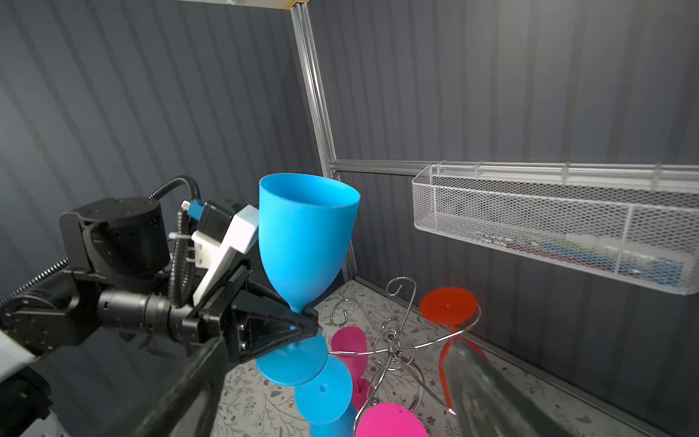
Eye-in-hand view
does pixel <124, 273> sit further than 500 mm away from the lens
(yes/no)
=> No
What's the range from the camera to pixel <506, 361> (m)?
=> About 0.615 m from the camera.
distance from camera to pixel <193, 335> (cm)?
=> 19.2 cm, roughly.
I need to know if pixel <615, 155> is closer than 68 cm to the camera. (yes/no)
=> Yes
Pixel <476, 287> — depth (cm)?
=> Estimated at 66.0 cm.
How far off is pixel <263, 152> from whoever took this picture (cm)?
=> Roughly 77.8 cm from the viewpoint.
